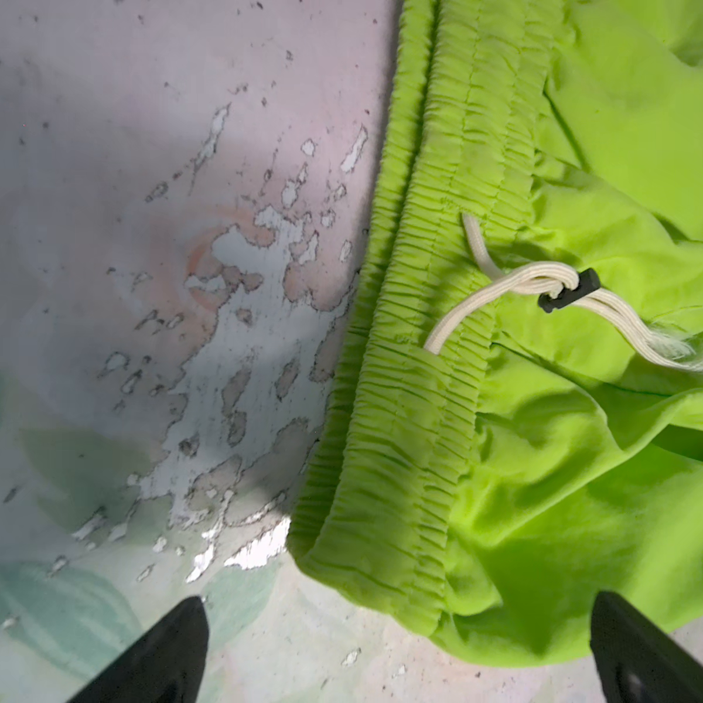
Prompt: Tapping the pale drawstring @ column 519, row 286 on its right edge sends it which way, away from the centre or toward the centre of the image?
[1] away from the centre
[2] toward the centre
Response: 2

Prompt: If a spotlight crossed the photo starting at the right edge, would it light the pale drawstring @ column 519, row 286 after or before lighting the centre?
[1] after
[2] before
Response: 2

